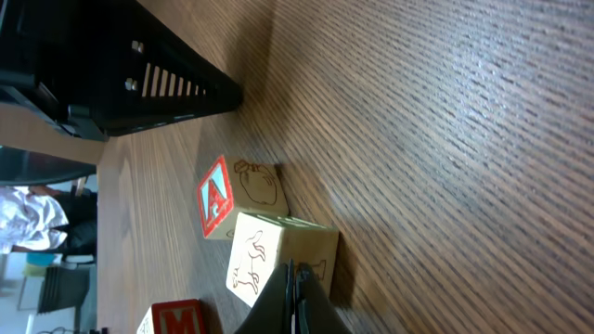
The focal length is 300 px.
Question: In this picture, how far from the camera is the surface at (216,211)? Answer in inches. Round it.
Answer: approx. 5 in

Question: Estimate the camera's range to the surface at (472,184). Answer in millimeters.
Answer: approx. 84 mm

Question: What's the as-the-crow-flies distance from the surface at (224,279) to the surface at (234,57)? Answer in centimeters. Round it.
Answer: approx. 15 cm

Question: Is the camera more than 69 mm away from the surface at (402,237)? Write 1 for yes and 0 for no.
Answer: 1

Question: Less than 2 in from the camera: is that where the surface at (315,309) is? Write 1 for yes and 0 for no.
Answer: 0

